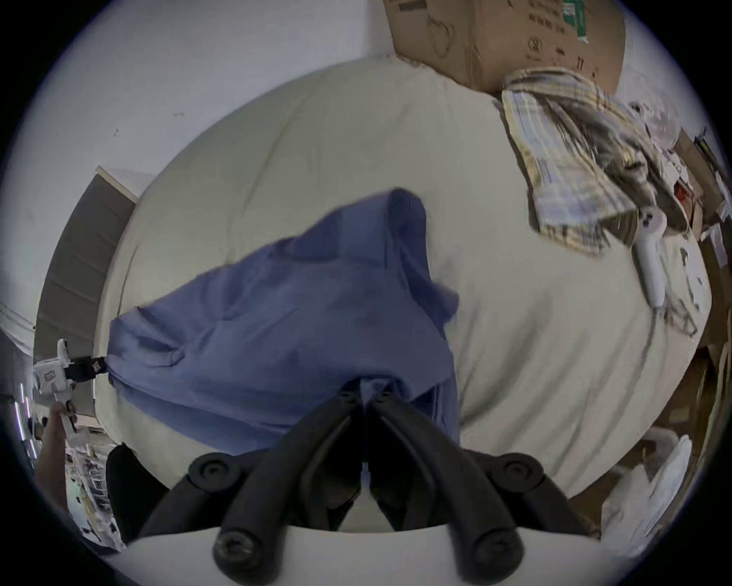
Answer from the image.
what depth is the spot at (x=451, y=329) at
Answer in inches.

Around 5.8 inches.

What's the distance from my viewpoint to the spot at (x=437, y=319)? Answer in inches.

Around 5.9 inches.

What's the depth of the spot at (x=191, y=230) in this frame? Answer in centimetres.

Around 27.3 centimetres.

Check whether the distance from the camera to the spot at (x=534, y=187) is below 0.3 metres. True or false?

True.

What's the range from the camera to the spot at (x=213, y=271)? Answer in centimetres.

Around 21.5 centimetres.

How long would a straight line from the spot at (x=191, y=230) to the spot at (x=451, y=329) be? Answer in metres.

Around 0.395 metres.

